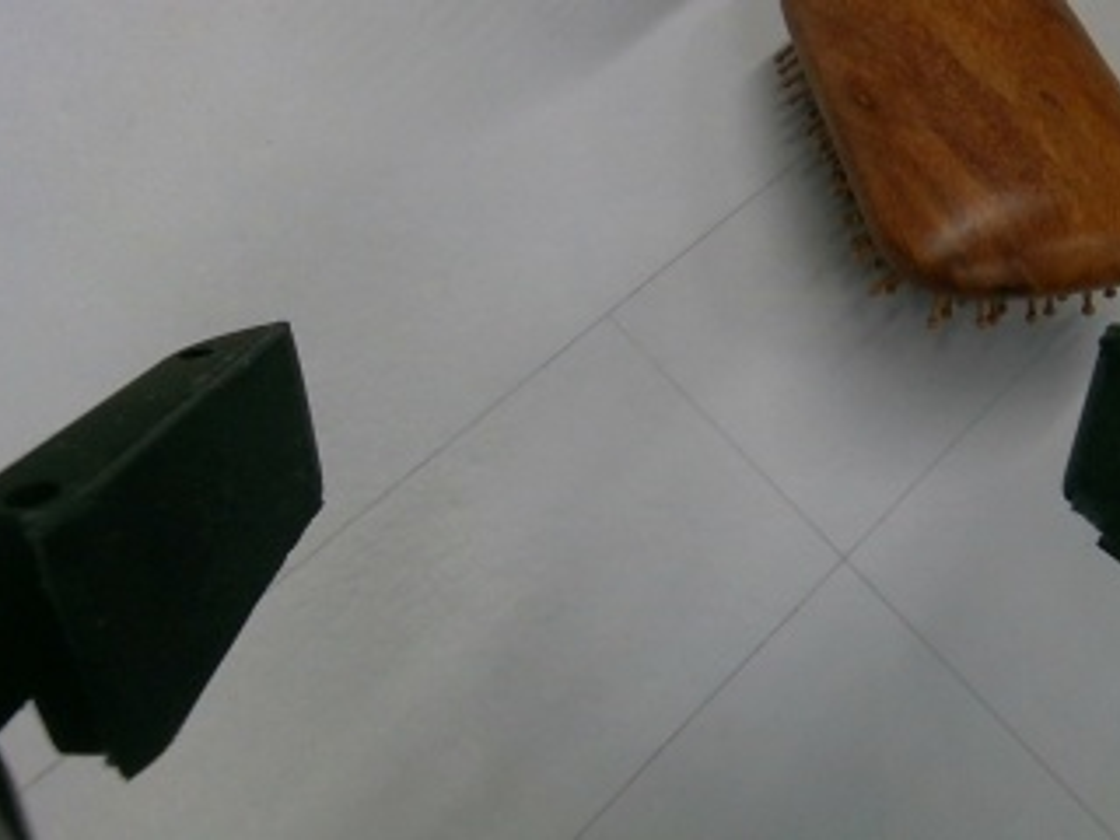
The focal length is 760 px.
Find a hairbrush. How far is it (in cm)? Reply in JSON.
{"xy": [992, 131], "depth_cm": 18.2}
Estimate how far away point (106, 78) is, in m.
0.23
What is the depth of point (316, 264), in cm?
21.3
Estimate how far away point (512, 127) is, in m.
0.23
